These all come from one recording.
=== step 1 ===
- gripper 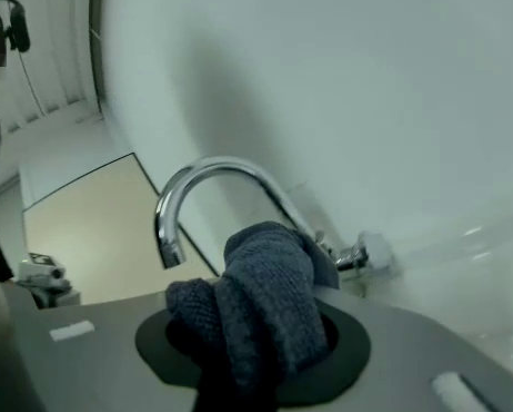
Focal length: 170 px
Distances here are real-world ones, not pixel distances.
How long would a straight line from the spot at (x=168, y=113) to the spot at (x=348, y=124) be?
49.5 centimeters

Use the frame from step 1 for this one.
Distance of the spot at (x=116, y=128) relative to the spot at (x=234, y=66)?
158.8 centimeters

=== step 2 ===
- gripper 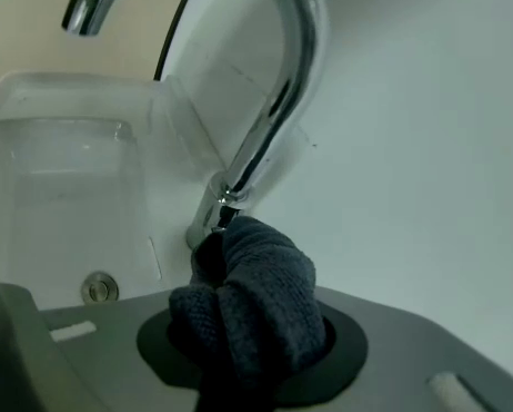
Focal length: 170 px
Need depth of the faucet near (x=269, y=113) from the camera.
9.0 centimeters

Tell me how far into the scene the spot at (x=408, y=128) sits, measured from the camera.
9.2 centimeters

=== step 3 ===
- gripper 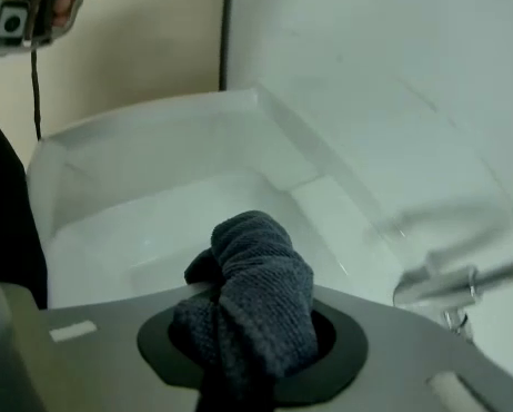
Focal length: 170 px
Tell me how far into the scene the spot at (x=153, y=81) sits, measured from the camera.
42.5 centimeters

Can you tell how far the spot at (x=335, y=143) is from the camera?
26.1 centimeters

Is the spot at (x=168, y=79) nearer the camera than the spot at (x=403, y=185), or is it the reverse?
The spot at (x=403, y=185)

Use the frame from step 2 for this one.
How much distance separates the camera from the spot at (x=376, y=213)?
12.0 centimeters

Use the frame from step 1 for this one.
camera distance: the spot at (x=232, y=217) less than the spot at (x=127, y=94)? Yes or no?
Yes

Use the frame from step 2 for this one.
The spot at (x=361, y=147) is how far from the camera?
12.2 centimeters

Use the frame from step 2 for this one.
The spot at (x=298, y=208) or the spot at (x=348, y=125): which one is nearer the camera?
The spot at (x=348, y=125)

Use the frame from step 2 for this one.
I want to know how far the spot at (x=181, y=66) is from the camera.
38.9 centimeters

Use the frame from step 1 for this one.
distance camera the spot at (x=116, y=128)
114.2 centimeters

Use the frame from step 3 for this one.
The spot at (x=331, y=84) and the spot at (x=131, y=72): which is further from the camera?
The spot at (x=131, y=72)

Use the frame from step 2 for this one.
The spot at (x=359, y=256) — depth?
13.4 centimeters

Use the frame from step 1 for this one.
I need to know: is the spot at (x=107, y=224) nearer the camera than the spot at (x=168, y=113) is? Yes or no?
No

